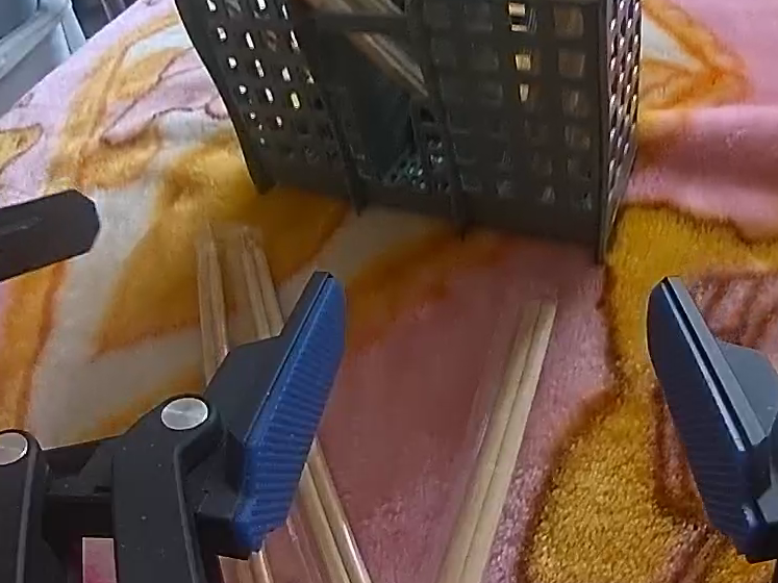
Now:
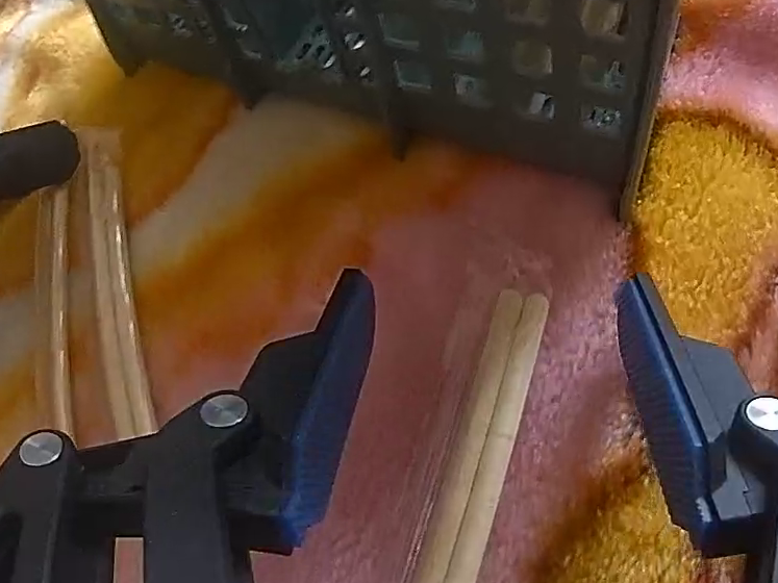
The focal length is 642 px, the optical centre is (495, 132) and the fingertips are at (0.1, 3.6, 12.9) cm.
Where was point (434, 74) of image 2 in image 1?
[484, 180]
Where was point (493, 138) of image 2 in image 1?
[520, 222]
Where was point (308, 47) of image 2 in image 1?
[401, 169]
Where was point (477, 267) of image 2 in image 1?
[511, 296]
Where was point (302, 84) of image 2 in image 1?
[396, 195]
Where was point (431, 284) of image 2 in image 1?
[483, 307]
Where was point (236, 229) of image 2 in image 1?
[355, 285]
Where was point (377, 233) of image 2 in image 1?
[449, 281]
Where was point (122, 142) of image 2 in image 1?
[264, 234]
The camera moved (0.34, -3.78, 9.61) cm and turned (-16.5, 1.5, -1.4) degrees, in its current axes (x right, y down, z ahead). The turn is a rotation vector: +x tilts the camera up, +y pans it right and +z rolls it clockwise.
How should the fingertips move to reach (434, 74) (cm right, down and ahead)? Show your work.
Match in image 1: (484, 180)
Lens distortion: small
With the camera's turn undone = (484, 180) rotated by (16.5, -1.5, 1.4) degrees = (468, -8)
Shift in y = -8 − 74 = -82 px
Pixels from centre = -8 − 132 = -140 px
Depth = (focal length × move down − pixels from centre × move ahead) / shift = (642 × (-3.78) − (-140) × 9.61) / (-82) = (-2426.76 − (-1345.4)) / (-82) = -1081.36 / (-82) = 13.2 cm
Right of the camera = (x − centre x) × depth / focal length = (434 − 495) × 13.2 / 642 = -1.3 cm
Down from the camera = (y − centre y) × depth / focal length = (74 − 132) × 13.2 / 642 = -1.2 cm
Offset = (right, down, depth) − fingertips = (-1.3, -1.2, 13.2) − (0.1, 3.6, 12.9) = (-1.4, -4.8, 0.3) cm
Would closing now pinch that exact spot? no
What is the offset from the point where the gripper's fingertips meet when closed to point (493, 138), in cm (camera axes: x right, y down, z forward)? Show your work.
Match in image 1: (520, 222)
Lens distortion: small
With the camera's turn undone = (520, 222) rotated by (16.5, -1.5, 1.4) degrees = (503, 36)
Shift in y = 36 − 138 = -102 px
Pixels from centre = 36 − 132 = -96 px
Depth = (focal length × move down − pixels from centre × move ahead) / shift = (642 × (-3.78) − (-96) × 9.61) / (-102) = (-2426.76 − (-922.56)) / (-102) = -1504.2 / (-102) = 14.7 cm
Right of the camera = (x − centre x) × depth / focal length = (493 − 495) × 14.7 / 642 = 0.0 cm
Down from the camera = (y − centre y) × depth / focal length = (138 − 132) × 14.7 / 642 = 0.1 cm
Offset = (right, down, depth) − fingertips = (0.0, 0.1, 14.7) − (0.1, 3.6, 12.9) = (-0.1, -3.5, 1.8) cm
Would closing now pinch that exact spot? no
